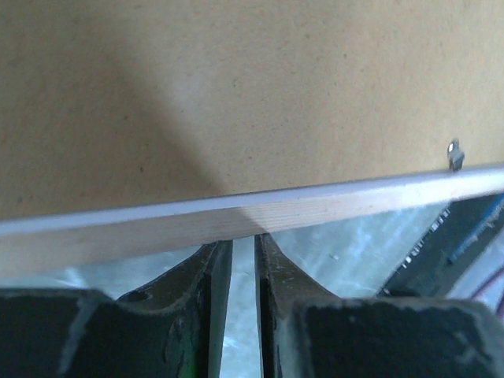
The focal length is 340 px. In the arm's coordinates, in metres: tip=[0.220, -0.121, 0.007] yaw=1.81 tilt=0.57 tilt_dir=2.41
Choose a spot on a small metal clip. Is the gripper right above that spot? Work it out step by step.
Small metal clip: pixel (456, 155)
Going straight down, the gripper lands at: (241, 231)
Gap right in the picture ≈ 0.128 m
Gap up in the picture ≈ 0.012 m
Picture right, in the arm's axes = (cos(yaw), sin(yaw)) = (cos(1.81), sin(1.81)) = (-0.237, 0.972)
Picture up, in the arm's axes = (-sin(yaw), cos(yaw)) = (-0.972, -0.237)
Move = gap right × picture right + gap up × picture up = 0.128 × (-0.237, 0.972) + 0.012 × (-0.972, -0.237) = (-0.042, 0.122) m
Goal = tip + move = (0.220, -0.121) + (-0.042, 0.122) = (0.178, 0.001) m
Distance to move = √((-0.042)² + 0.122²) = 0.129 m
Lined up (within 0.02 m)? 0.129 ≥ 0.02, so no
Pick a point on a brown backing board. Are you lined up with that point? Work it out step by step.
Brown backing board: pixel (124, 102)
Going straight down, the gripper lands at: (241, 231)
Gap right in the picture ≈ -0.037 m
Gap up in the picture ≈ 0.063 m
Picture right, in the arm's axes = (cos(yaw), sin(yaw)) = (cos(1.81), sin(1.81)) = (-0.237, 0.972)
Picture up, in the arm's axes = (-sin(yaw), cos(yaw)) = (-0.972, -0.237)
Move = gap right × picture right + gap up × picture up = -0.037 × (-0.237, 0.972) + 0.063 × (-0.972, -0.237) = (-0.052, -0.051) m
Goal = tip + move = (0.220, -0.121) + (-0.052, -0.051) = (0.168, -0.172) m
Distance to move = √((-0.052)² + (-0.051)²) = 0.073 m
Lined up (within 0.02 m)? 0.073 ≥ 0.02, so no
